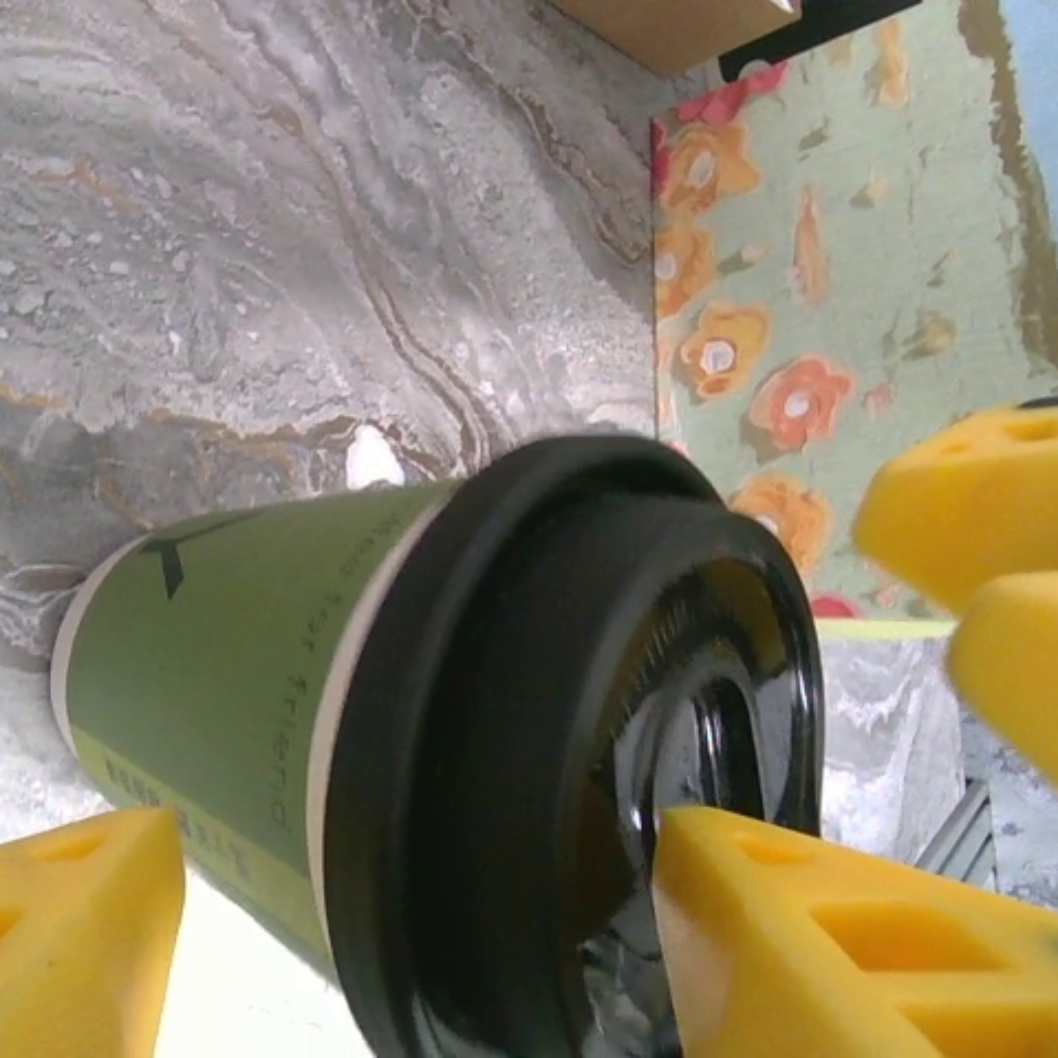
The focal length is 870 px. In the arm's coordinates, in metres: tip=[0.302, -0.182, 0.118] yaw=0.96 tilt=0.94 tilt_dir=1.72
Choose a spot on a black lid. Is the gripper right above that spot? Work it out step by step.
Black lid: at (571, 750)
Where the gripper would land: (417, 855)
Error right in the image ≈ 0.001 m
Error up in the image ≈ 0.013 m
Image right, in the arm's axes = (cos(yaw), sin(yaw)) = (cos(0.96), sin(0.96)) = (0.574, 0.819)
Image up, in the arm's axes = (-sin(yaw), cos(yaw)) = (-0.819, 0.574)
Move = error right · image right + error up · image up = 0.001 · (0.574, 0.819) + 0.013 · (-0.819, 0.574) = (-0.010, 0.008) m
Goal = tip + move = (0.302, -0.182) + (-0.010, 0.008) = (0.292, -0.174) m
Distance to move = √((-0.010)² + 0.008²) = 0.013 m
Lined up (within 0.02 m)? 0.013 < 0.02, so yes
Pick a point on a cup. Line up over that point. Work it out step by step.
Cup: at (241, 706)
Where the gripper would land: (417, 855)
Error right in the image ≈ -0.007 m
Error up in the image ≈ 0.015 m
Image right, in the arm's axes = (cos(yaw), sin(yaw)) = (cos(0.96), sin(0.96)) = (0.574, 0.819)
Image up, in the arm's axes = (-sin(yaw), cos(yaw)) = (-0.819, 0.574)
Move = error right · image right + error up · image up = -0.007 · (0.574, 0.819) + 0.015 · (-0.819, 0.574) = (-0.016, 0.003) m
Goal = tip + move = (0.302, -0.182) + (-0.016, 0.003) = (0.286, -0.179) m
Distance to move = √((-0.016)² + 0.003²) = 0.016 m
Already lined up (within 0.02 m)? 0.016 < 0.02, so yes
